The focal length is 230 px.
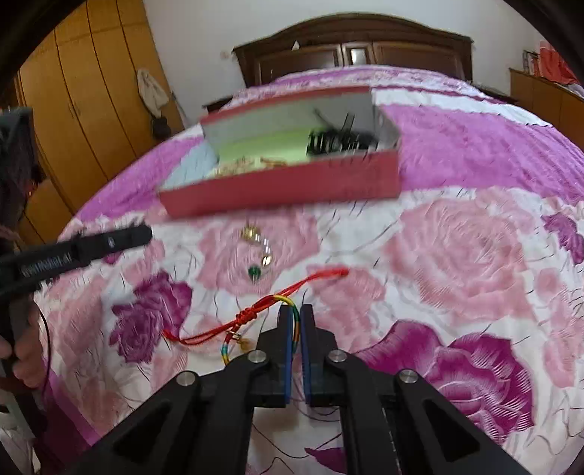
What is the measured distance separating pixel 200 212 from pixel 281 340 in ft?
0.685

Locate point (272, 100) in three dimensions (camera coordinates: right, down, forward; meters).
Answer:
(-0.029, -0.199, 0.293)

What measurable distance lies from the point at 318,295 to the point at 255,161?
0.247m

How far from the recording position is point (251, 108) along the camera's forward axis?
305 millimetres

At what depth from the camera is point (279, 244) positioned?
0.623ft

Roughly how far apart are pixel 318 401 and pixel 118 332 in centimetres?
18.6

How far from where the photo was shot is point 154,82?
5.202ft

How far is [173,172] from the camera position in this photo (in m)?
0.277

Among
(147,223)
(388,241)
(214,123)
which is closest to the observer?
(388,241)

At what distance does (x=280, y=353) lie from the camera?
0.078 m

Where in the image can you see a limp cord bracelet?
(256,312)

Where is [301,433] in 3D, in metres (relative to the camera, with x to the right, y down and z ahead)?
(0.004, 0.093, 0.081)

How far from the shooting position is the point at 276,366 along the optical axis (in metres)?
0.072

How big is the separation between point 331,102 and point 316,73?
139.0 cm

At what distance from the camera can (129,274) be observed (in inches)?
7.92

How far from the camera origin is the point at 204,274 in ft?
0.597

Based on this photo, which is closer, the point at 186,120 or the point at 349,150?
the point at 349,150

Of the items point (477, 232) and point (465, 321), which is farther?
point (477, 232)
